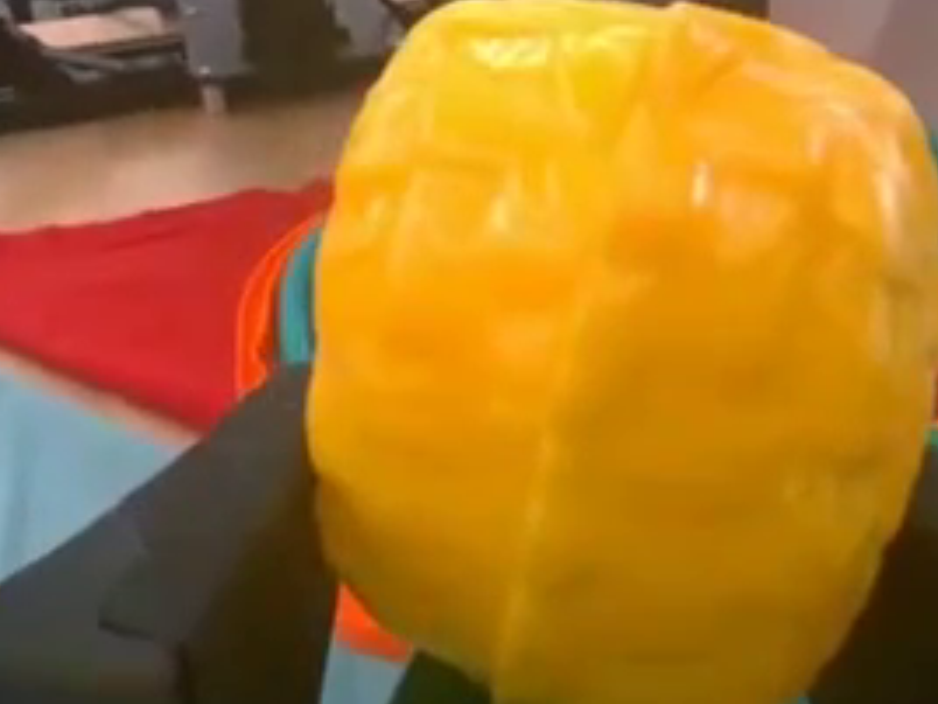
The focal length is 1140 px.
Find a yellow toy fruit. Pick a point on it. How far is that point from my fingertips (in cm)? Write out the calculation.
Where the fingertips would meet: pixel (542, 452), depth ≈ 10.9 cm
Yellow toy fruit: pixel (638, 281), depth ≈ 6.9 cm
Ahead = object depth - fingertip depth = 6.9 - 10.9 = -4.0 cm
Right of the fingertips ≈ 0.2 cm
Down from the fingertips ≈ -1.7 cm
Total distance = √(ahead² + right² + down²) = √((-4.0)² + 0.2² + (-1.7)²) = 4.4 cm
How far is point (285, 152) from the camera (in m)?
0.59
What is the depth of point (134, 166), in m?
0.59
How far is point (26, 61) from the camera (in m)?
0.63
